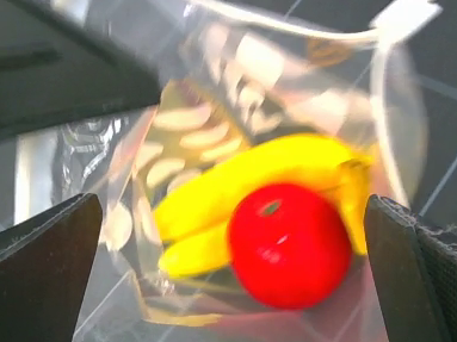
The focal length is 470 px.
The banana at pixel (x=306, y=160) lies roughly 15 centimeters from the fingertips.
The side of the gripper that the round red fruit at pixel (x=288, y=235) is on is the right.
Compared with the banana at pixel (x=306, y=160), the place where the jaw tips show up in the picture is lower.
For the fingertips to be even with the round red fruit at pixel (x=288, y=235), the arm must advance 6 centimeters.
